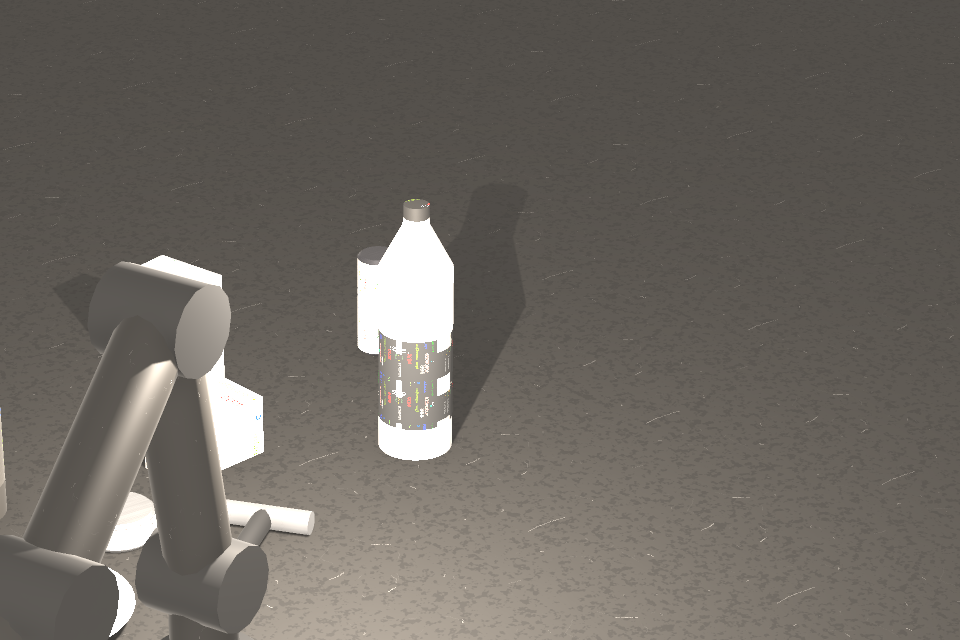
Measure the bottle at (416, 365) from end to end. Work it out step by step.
Physical size ~ 31.8 cm
Opposite edges: (416, 199), (416, 459)
Size in the image = 459 - 199 = 260 px
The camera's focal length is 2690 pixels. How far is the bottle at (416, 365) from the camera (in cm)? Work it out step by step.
Depth = focal length * physical size / size in the image = 2690 * 31.8 / 260 = 329.0 cm
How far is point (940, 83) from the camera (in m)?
4.380
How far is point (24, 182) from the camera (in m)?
3.945
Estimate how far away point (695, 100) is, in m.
4.292
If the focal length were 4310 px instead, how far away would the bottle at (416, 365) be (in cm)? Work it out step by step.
Depth = focal length * physical size / size in the image = 4310 * 31.8 / 260 = 527.1 cm
